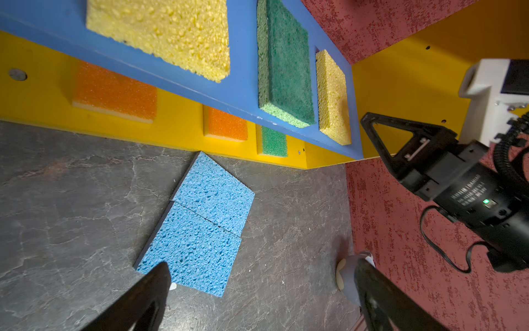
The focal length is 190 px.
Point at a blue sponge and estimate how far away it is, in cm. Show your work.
Pixel: (210, 191)
Edges: (205, 217), (229, 173)
Size in the image = √((229 − 205)² + (217 − 173)²) = 50 px
True size ≈ 7.2 cm
Distance = focal length × true size / size in the image = 190 × 7.2 / 50 = 27.4 cm
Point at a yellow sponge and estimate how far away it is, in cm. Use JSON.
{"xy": [335, 127], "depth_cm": 26.3}
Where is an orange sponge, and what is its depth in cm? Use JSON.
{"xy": [109, 93], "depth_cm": 18.7}
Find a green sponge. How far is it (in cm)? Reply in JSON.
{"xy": [285, 90], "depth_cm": 17.7}
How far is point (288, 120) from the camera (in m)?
0.197
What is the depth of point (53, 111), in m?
0.170
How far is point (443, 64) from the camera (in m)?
0.309
